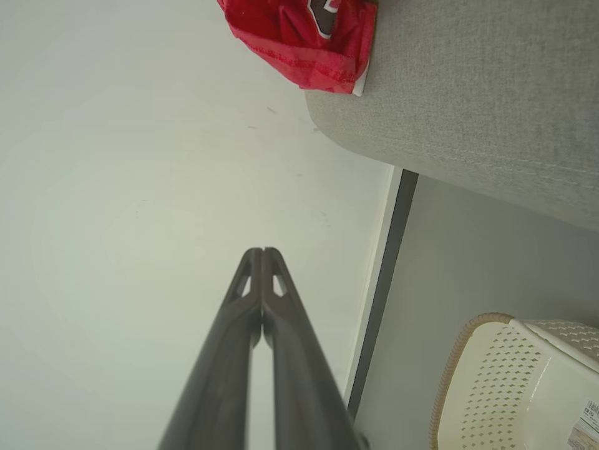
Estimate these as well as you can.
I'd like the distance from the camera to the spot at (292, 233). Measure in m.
Roughly 0.691 m.
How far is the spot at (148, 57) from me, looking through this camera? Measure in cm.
Estimated at 50.8 cm.
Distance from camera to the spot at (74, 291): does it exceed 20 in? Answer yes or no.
Yes
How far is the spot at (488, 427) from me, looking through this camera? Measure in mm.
474 mm from the camera.
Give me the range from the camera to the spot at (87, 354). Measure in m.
0.680 m from the camera.
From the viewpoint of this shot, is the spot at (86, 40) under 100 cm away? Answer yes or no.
Yes
